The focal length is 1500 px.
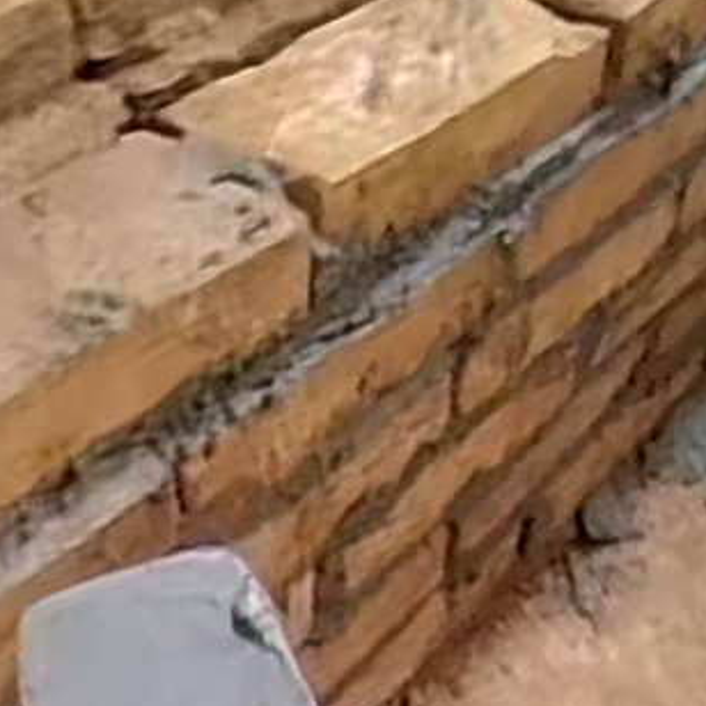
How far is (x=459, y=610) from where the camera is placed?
0.971 meters

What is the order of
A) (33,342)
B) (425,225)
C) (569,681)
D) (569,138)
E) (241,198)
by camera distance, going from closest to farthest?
(33,342) → (241,198) → (425,225) → (569,138) → (569,681)

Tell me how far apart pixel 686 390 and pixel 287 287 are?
0.603 m

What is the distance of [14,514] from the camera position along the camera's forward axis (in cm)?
57.3

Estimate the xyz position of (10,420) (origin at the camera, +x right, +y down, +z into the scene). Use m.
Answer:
(-0.124, 0.024, 0.550)

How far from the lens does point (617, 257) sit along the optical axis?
931 millimetres

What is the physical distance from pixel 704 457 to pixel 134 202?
62.5 cm

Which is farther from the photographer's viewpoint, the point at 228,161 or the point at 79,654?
the point at 228,161

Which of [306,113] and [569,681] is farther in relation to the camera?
[569,681]

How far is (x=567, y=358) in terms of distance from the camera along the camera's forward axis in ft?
3.054

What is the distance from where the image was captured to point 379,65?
750mm

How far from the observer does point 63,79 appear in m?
0.694

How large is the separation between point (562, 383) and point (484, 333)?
0.140m

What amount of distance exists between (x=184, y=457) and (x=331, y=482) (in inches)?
4.50

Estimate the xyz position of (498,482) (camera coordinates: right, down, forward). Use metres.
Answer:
(0.091, 0.081, 0.933)

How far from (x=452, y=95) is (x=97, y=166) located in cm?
17.7

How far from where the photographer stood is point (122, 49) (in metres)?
0.713

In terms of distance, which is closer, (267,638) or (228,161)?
(267,638)

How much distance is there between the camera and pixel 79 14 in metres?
0.689

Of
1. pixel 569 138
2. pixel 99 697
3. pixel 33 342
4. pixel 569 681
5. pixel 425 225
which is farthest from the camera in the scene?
pixel 569 681

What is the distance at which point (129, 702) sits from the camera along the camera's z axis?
35.2cm

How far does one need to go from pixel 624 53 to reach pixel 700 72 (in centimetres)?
11.3

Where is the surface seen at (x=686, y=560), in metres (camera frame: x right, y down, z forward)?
(0.240, 0.150, 1.078)
